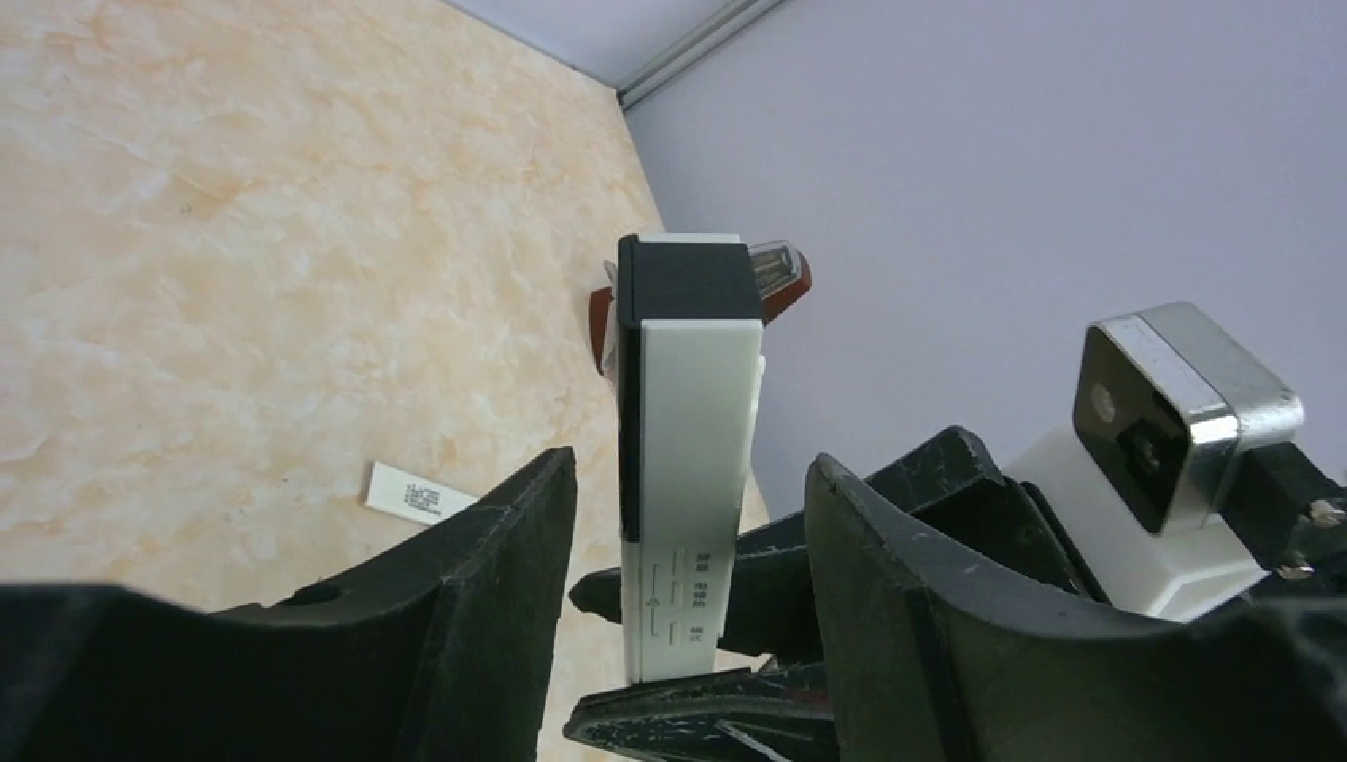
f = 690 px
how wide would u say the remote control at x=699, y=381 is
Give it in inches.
Roughly 0.9 inches.
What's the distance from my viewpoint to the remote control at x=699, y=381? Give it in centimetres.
Roughly 10.7 centimetres.
